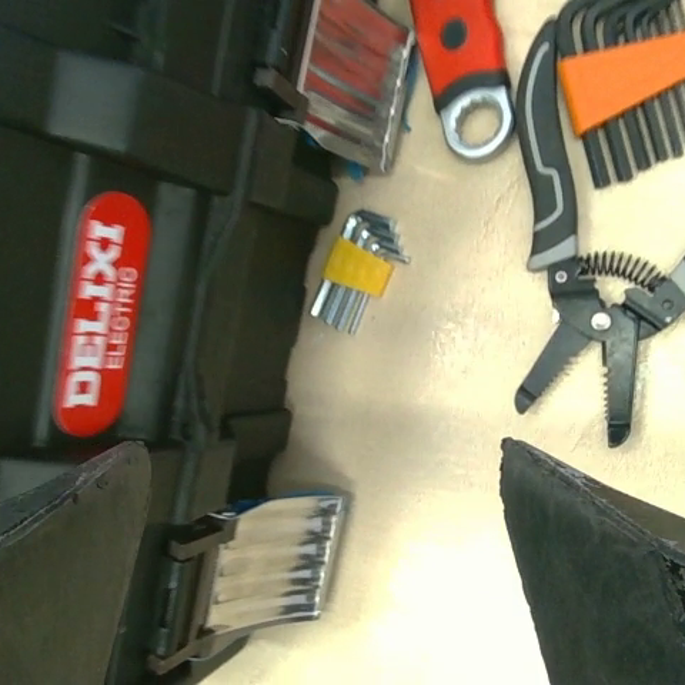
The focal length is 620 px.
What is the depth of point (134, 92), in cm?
17.3
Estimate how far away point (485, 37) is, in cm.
26.3
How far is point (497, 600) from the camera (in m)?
0.28
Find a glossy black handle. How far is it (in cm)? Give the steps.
Location: (538, 120)
Opposite edges: (535, 37), (554, 262)
Apparent size = sqrt((554 - 535)^2 + (262 - 37)^2) = 226 px
True size: about 9.5 cm
Depth = focal length * true size / apparent size = 620 * 9.5 / 226 = 26.1 cm
